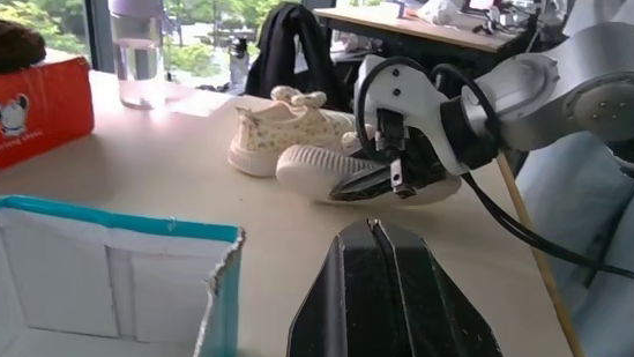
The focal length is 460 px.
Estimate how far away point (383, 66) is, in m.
0.34
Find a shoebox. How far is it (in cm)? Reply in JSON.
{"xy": [23, 113], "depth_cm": 42.9}
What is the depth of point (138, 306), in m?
0.25
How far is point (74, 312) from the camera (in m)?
0.26
